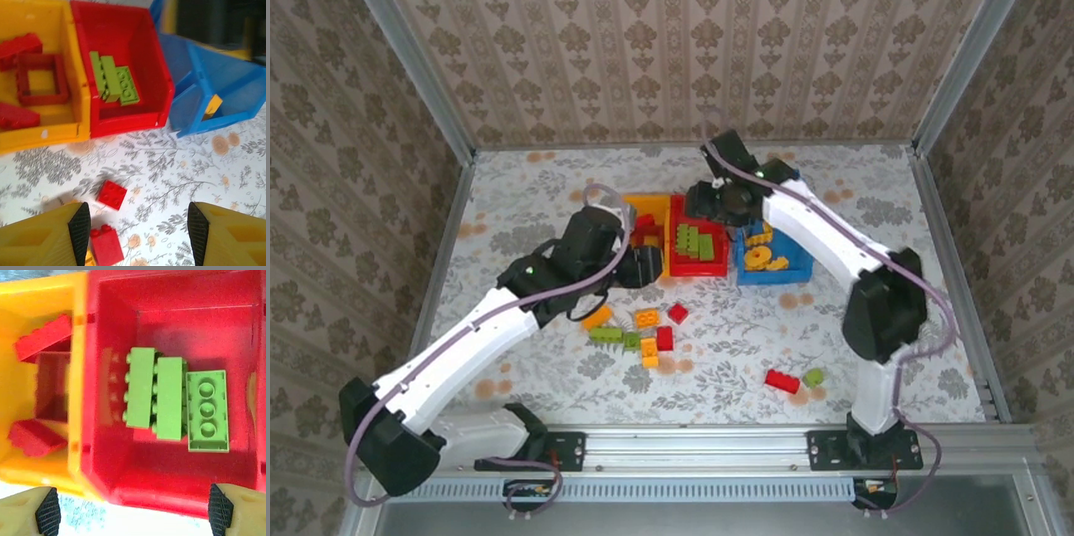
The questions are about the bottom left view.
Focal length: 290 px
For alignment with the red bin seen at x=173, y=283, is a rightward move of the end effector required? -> yes
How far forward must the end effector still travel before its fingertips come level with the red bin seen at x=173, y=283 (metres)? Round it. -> 0.14
